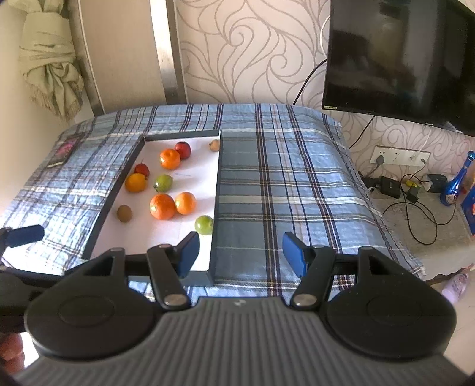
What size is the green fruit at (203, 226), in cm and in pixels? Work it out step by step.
Real size ≈ 2.6 cm
Opposite edges: (203, 215), (203, 235)
Size in the image = 235 - 215 = 20 px
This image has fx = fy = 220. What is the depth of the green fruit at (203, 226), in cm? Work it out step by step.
Depth = focal length × real size / size in the image = 220 × 2.6 / 20 = 28.6 cm
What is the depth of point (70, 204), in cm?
34.5
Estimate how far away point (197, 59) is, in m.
0.622
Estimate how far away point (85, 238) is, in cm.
28.1
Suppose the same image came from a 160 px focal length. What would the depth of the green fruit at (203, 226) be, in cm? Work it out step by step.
Depth = focal length × real size / size in the image = 160 × 2.6 / 20 = 20.8 cm
